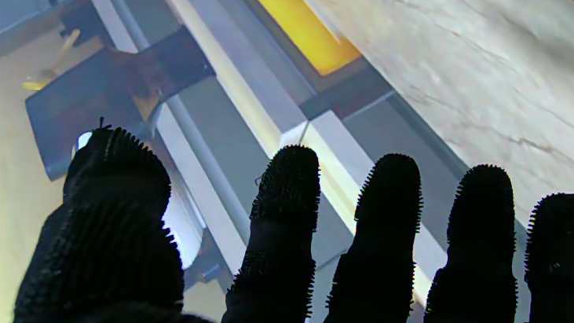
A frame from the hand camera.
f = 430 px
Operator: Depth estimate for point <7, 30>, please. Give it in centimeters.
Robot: 75.4 centimeters.
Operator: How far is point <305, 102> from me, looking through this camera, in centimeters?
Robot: 55.1 centimeters.
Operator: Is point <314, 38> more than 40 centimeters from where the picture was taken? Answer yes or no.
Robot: Yes.
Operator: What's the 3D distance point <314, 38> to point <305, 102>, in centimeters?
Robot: 10.3 centimeters.
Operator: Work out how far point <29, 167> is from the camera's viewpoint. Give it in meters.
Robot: 0.606 meters.
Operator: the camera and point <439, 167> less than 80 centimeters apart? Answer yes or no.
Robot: Yes.
